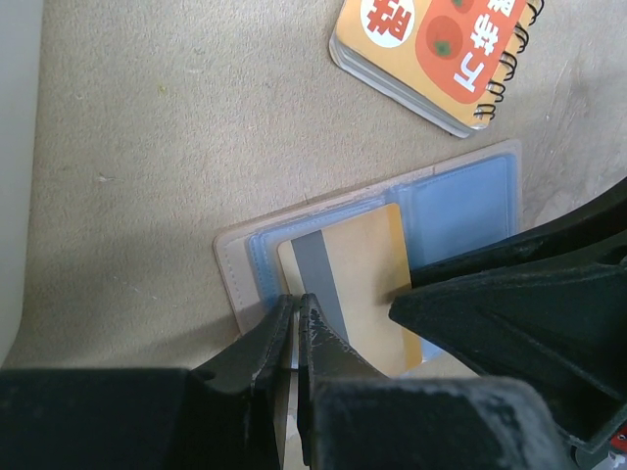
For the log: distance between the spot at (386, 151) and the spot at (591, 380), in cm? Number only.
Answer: 10.9
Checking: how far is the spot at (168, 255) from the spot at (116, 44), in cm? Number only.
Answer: 6.7
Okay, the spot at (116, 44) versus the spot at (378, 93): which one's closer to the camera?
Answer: spot at (116, 44)
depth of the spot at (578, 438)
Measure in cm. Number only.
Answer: 12.6
